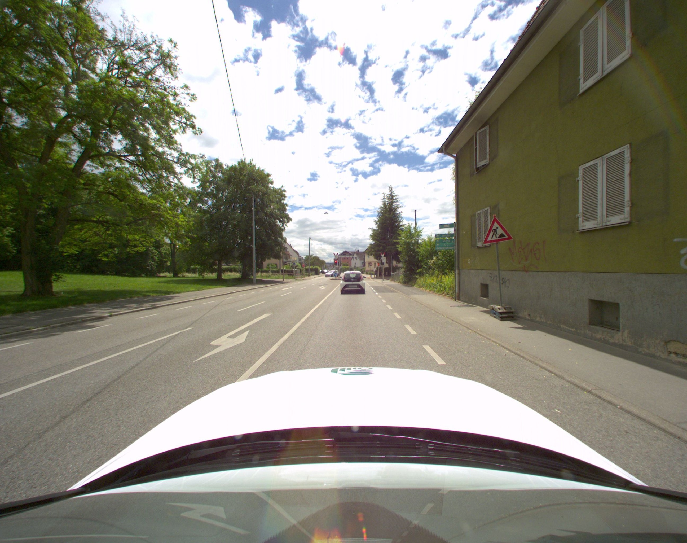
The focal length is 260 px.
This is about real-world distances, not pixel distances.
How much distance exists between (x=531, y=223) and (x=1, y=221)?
21431 mm

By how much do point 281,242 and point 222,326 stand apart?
28.2 m

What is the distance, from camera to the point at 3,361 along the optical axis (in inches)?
184

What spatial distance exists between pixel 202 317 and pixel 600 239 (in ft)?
35.7

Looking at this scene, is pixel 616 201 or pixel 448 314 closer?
pixel 616 201

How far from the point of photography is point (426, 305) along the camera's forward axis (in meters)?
10.6

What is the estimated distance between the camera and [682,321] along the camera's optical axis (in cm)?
369

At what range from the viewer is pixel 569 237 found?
5589 millimetres

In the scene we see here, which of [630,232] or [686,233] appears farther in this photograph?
[630,232]

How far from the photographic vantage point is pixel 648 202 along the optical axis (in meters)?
4.09

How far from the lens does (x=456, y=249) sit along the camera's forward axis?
1138 centimetres

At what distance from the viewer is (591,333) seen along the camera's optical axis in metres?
5.12

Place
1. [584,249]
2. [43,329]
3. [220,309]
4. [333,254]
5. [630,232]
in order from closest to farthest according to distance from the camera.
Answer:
[630,232]
[584,249]
[43,329]
[220,309]
[333,254]

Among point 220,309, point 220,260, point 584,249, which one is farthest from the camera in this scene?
point 220,260

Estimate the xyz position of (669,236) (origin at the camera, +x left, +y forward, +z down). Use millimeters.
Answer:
(-4775, 3823, -499)

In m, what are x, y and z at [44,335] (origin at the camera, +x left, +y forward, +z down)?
(8.10, 6.86, 1.72)

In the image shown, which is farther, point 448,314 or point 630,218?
point 448,314

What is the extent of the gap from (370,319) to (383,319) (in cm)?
40

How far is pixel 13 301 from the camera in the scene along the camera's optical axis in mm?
11044

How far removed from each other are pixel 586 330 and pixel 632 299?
113 centimetres

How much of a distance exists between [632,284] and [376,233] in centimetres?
5330

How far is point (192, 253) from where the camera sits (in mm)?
29743

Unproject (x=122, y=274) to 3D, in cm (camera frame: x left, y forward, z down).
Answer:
(3254, 3711, 58)
